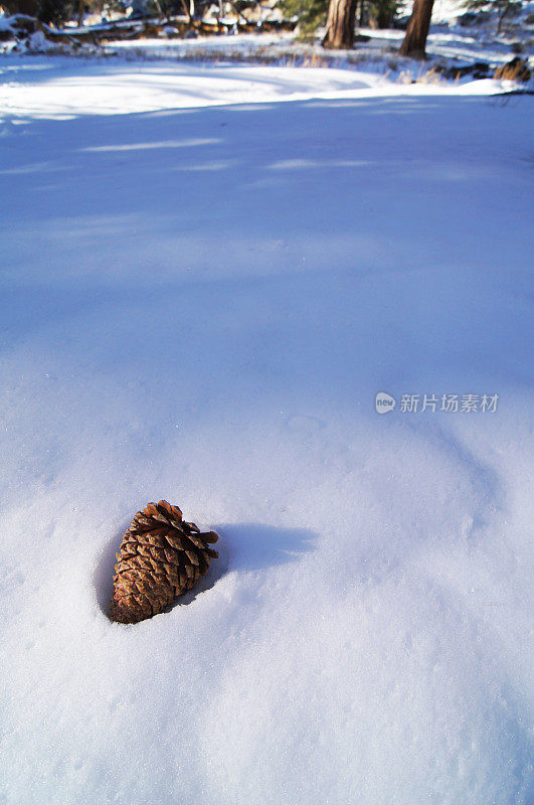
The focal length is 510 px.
Q1. Is the brown pine cone located at 158,561 less than 30cm out from the lens? (Y/N)
A1. N.

Q2. Is point 152,459 less than 20cm out from the lens? (Y/N)
A2. N.

Q3. Is point 501,602 less than 60cm out from the lens? (Y/N)
A3. Y.

Q4. Is point 150,650 less than 20cm out from the lens? (Y/N)
A4. N.

Q5. Is point 397,446 less than 100cm out from the lens? (Y/N)
A5. Y.

Q6. How far do you reckon point 152,459 is from the brown pine cone located at 158,561, in cm? Roughly is fine.
A6. 11

